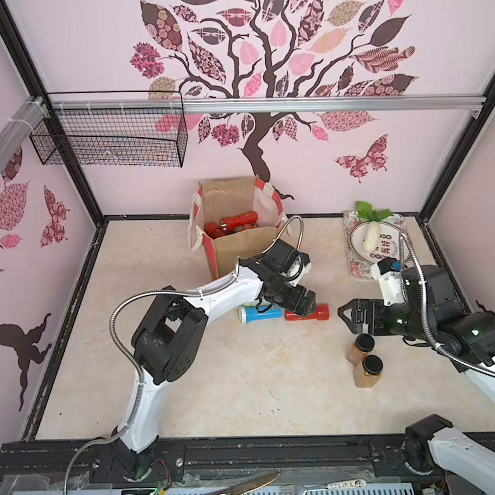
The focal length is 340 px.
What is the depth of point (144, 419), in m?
0.594
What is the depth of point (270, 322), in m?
0.969
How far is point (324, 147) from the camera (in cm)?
108.7
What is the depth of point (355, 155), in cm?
112.6
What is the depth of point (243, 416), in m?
0.811
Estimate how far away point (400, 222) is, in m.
1.214
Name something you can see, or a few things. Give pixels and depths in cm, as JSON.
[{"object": "white radish toy green leaves", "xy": [374, 217], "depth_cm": 119.1}]
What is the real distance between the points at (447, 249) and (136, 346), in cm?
108.4
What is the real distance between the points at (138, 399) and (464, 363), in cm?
50.1
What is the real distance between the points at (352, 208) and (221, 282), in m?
0.782
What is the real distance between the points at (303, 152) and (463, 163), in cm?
49.5
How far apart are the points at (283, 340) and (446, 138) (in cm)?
80.9
